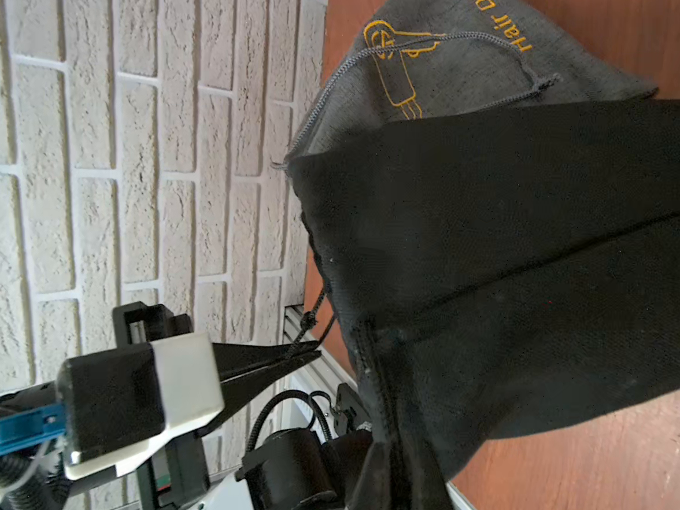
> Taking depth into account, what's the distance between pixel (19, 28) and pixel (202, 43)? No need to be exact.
About 189 millimetres
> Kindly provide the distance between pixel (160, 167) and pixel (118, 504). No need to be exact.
About 505 millimetres
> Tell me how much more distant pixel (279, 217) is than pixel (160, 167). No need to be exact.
About 94 millimetres
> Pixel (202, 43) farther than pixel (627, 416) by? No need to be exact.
About 359 millimetres
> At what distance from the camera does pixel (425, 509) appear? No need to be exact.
About 66 millimetres
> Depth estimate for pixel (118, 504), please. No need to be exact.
About 696 millimetres
